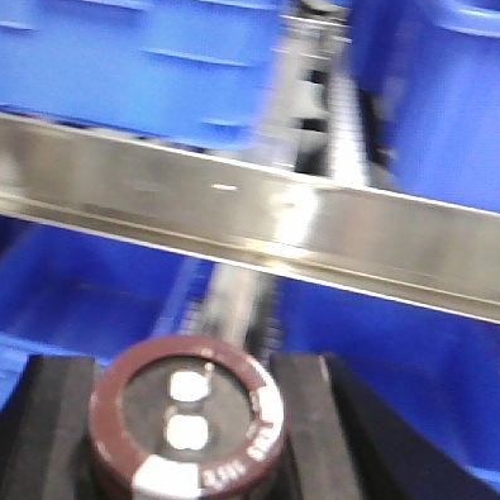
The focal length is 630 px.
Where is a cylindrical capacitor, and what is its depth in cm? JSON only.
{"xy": [187, 437], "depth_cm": 9.4}
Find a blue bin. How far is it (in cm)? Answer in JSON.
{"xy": [427, 358], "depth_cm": 127.6}
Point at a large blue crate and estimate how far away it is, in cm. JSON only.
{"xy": [151, 42], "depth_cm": 56.7}
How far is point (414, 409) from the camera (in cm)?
119.9
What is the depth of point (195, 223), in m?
0.569
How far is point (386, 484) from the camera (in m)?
0.081
